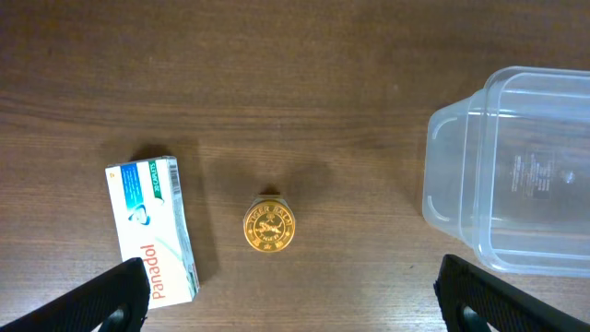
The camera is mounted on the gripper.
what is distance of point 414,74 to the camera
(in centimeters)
Approximately 28.7 cm.

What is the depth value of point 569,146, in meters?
Approximately 0.298 m.

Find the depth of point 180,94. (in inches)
Approximately 10.7 in.

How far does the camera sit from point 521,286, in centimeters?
Approximately 29.7 cm.

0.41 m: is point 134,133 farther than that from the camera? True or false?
False.

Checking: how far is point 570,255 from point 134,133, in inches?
Approximately 14.3 in.

